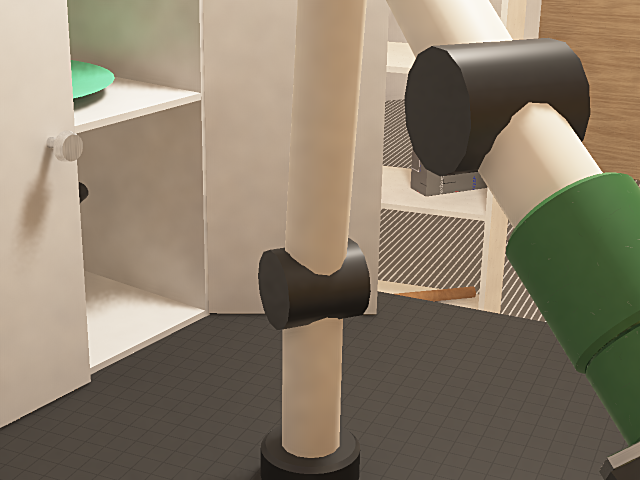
Question: By what amount is the point at (286, 433) deeper than the point at (577, 346)? (Unit: inches) Digits only.
Answer: 16.3

Question: Report the depth value at the point at (627, 312). (Unit: inches) Digits only.
Answer: 17.8

Question: please estimate depth for the point at (0, 282)
(Unit: inches) Digits only.
Answer: 36.9

Question: What's the distance to the point at (314, 219) from the camera position? (Unit: inches) Digits only.
Answer: 31.5

Question: distance from camera to the point at (186, 354)? (Unit: inches) Digits only.
Answer: 44.2

Question: quick q: the point at (263, 17) under 70 inches from the cam?
Answer: yes

Question: Between the point at (286, 433) and the point at (627, 312), what's the distance? (Unit: inches) Digits only.
Answer: 18.7

